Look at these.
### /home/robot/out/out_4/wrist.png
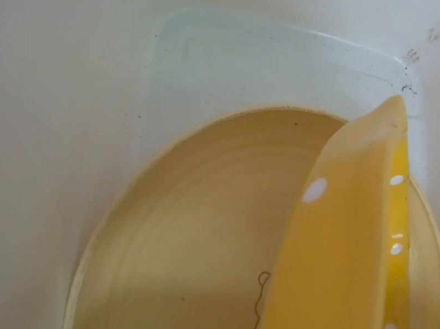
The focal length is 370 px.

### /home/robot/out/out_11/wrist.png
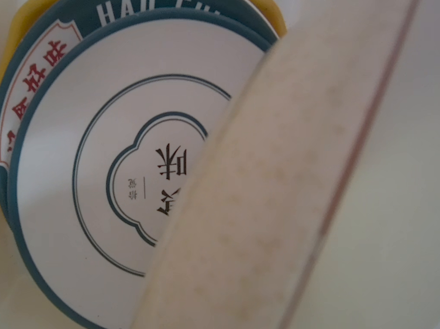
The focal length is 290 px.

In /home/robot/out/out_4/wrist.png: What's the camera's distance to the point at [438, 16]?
20.3 cm

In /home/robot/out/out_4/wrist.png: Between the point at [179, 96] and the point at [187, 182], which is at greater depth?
the point at [179, 96]

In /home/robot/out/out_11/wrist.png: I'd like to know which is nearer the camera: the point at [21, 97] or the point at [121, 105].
the point at [21, 97]

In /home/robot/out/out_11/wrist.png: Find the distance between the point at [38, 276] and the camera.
13.2 cm

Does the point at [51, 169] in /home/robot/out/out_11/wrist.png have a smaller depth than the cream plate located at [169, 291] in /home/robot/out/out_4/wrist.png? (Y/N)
Y

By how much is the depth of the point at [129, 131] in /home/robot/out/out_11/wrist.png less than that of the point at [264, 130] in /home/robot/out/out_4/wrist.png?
3.3 cm

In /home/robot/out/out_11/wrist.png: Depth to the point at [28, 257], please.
12.9 cm

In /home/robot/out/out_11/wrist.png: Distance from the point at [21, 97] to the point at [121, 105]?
4.9 cm

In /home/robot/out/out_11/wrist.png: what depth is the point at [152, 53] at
14.1 cm

